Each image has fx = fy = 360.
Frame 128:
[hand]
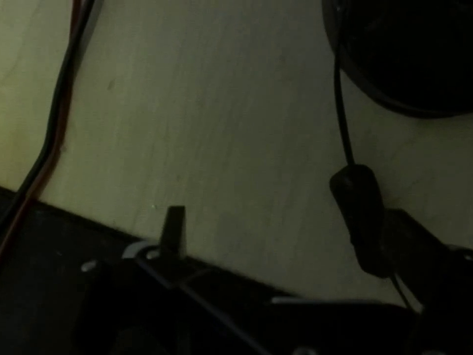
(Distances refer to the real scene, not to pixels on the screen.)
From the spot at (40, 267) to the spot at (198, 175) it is 107 millimetres.
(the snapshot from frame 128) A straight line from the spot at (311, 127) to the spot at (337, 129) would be 14 millimetres long.
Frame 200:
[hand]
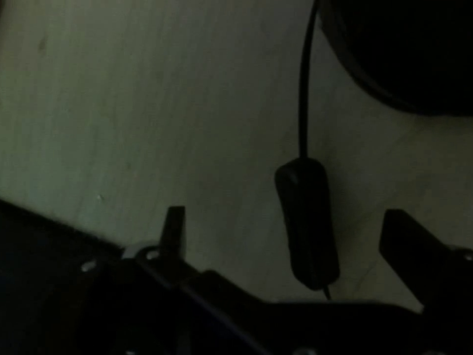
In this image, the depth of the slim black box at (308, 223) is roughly 154 millimetres.
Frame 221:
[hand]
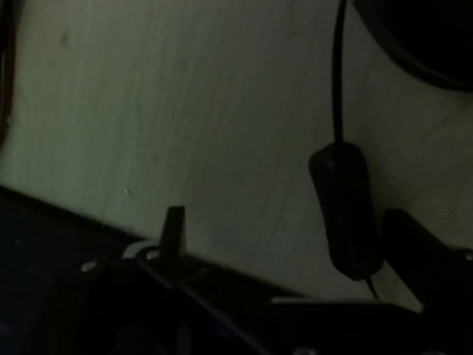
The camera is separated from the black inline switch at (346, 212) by 149 millimetres.
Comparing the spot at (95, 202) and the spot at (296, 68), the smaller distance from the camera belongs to the spot at (296, 68).
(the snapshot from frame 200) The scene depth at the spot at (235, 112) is 154 millimetres.
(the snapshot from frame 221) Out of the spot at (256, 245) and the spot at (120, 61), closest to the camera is the spot at (120, 61).
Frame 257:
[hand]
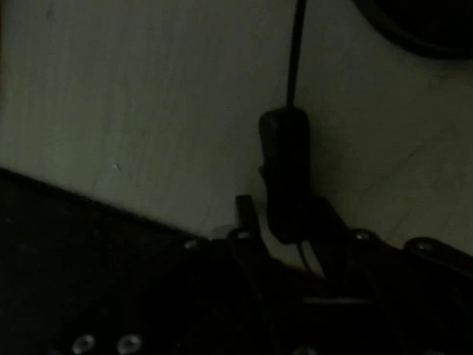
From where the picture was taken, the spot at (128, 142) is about 160 millimetres away.
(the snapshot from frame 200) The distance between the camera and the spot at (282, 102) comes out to 154 millimetres.
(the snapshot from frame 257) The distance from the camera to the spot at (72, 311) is 192 millimetres.
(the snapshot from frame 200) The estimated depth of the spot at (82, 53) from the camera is 145 millimetres.
